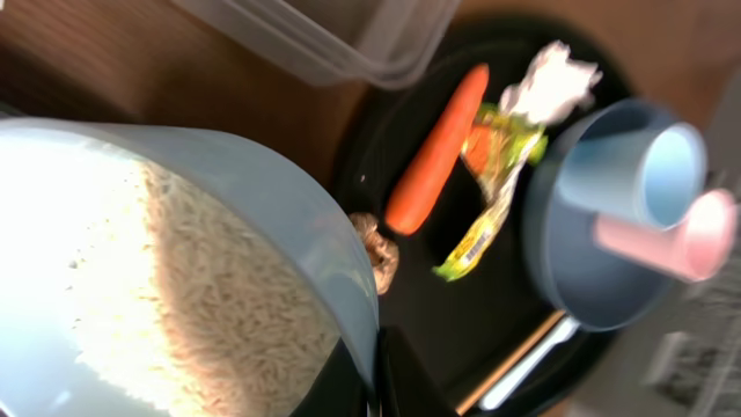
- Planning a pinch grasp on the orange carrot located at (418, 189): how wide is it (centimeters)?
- 2.6 cm.
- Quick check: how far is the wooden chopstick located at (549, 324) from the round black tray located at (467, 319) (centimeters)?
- 9.8 cm.
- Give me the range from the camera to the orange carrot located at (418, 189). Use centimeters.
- 25.9 cm.
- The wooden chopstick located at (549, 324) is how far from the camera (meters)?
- 0.364 m.
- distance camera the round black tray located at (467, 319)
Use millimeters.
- 329 mm.
